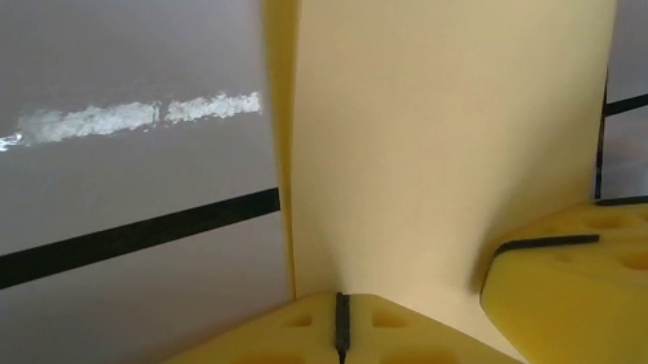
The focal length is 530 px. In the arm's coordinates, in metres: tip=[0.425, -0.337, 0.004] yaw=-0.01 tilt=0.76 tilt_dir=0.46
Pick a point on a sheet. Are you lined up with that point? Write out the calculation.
Sheet: pixel (442, 112)
Going straight down, the gripper lands at: (341, 319)
Offset right in the image ≈ 0.020 m
Offset up in the image ≈ 0.036 m
Image right, in the arm's axes = (cos(yaw), sin(yaw)) = (cos(-0.01), sin(-0.01)) = (1.000, -0.010)
Image up, in the arm's axes = (-sin(yaw), cos(yaw)) = (0.010, 1.000)
Move = offset right × image right + offset up × image up = 0.020 × (1.000, -0.010) + 0.036 × (0.010, 1.000) = (0.020, 0.036) m
Goal = tip + move = (0.425, -0.337) + (0.020, 0.036) = (0.445, -0.301) m
Distance to move = √(0.020² + 0.036²) = 0.041 m
Lined up (within 0.02 m)? 0.041 ≥ 0.02, so no
